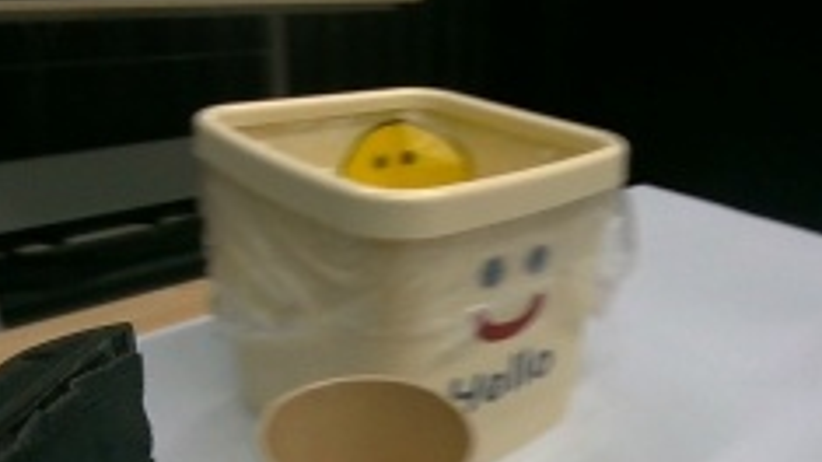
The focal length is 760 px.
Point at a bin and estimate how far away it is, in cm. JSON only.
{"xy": [435, 285], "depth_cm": 29.4}
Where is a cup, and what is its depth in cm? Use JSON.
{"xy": [362, 435], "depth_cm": 29.3}
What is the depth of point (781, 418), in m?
0.422
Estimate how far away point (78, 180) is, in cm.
178.2
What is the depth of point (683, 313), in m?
0.540
